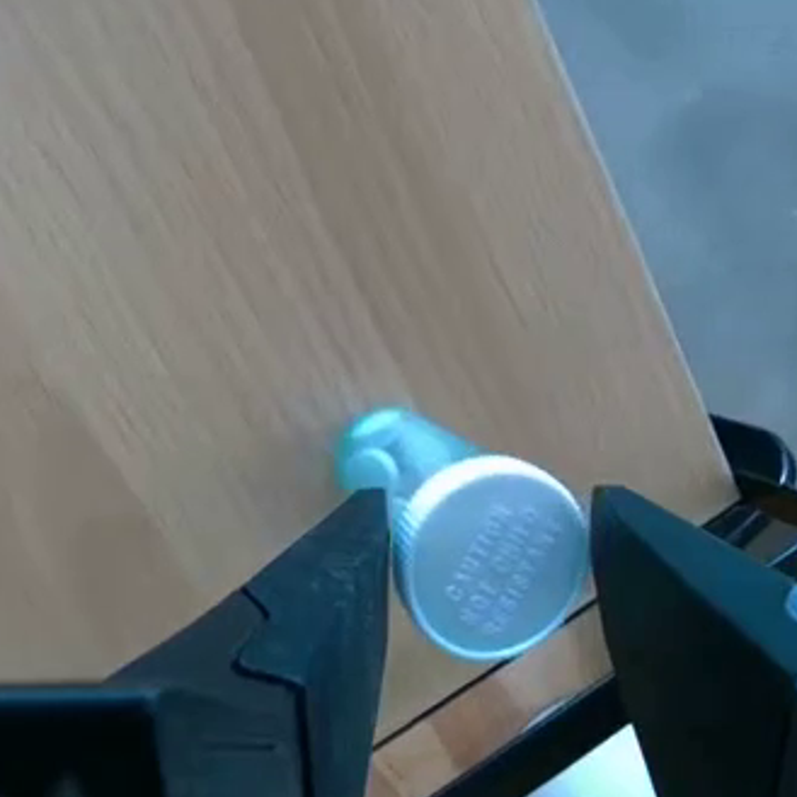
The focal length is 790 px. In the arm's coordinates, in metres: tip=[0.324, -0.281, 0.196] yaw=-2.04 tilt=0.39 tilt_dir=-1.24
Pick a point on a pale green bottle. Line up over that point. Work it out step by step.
Pale green bottle: pixel (473, 558)
Where the gripper would land: (505, 520)
Error right in the picture ≈ -0.008 m
Error up in the picture ≈ -0.002 m
Picture right, in the arm's axes = (cos(yaw), sin(yaw)) = (cos(-2.04), sin(-2.04)) = (-0.452, -0.892)
Picture up, in the arm's axes = (-sin(yaw), cos(yaw)) = (0.892, -0.452)
Move = error right · picture right + error up · picture up = -0.008 · (-0.452, -0.892) + (-0.002) · (0.892, -0.452) = (0.002, 0.008) m
New position = tip + move = (0.324, -0.281) + (0.002, 0.008) = (0.326, -0.273) m
Length of the move = √(0.002² + 0.008²) = 0.008 m
Already lined up (within 0.02 m)? 0.008 < 0.02, so yes
